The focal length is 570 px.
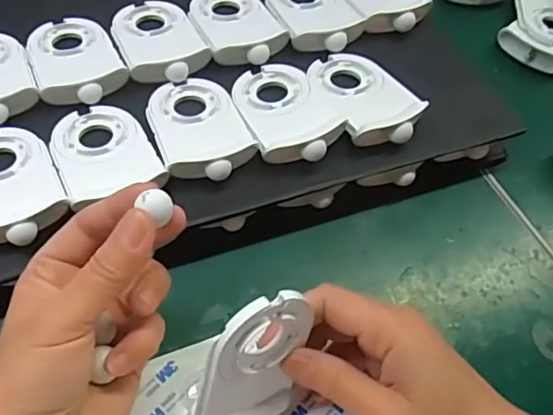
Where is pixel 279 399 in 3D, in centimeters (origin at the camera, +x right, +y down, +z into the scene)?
(0.1, 10.1, 29.6)

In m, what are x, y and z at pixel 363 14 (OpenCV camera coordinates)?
(0.065, -0.144, 0.431)

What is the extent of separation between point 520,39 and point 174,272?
0.34 m

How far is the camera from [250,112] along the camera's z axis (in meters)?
0.37

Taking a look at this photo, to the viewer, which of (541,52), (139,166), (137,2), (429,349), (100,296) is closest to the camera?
(100,296)

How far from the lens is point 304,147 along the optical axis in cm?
35.0

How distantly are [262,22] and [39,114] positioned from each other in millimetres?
173

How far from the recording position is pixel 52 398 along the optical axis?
21.2cm

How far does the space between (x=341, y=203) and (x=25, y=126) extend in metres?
0.23

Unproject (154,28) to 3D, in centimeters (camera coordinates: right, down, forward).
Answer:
(-9.0, -13.2, 41.4)

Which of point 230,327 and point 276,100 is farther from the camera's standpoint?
point 276,100

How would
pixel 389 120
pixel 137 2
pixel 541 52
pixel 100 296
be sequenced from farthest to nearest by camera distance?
pixel 541 52, pixel 137 2, pixel 389 120, pixel 100 296

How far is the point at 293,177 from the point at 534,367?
0.18 metres

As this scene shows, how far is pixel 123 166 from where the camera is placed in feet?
1.10

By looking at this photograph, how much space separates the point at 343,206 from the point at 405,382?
0.616 ft

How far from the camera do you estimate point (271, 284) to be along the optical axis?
351mm

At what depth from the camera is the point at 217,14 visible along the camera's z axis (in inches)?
16.77

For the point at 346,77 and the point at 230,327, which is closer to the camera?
the point at 230,327

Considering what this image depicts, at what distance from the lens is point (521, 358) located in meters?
0.34

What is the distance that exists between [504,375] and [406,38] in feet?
0.85

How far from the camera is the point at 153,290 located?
24.9 centimetres

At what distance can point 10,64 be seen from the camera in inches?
14.88

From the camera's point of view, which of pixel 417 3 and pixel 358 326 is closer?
pixel 358 326
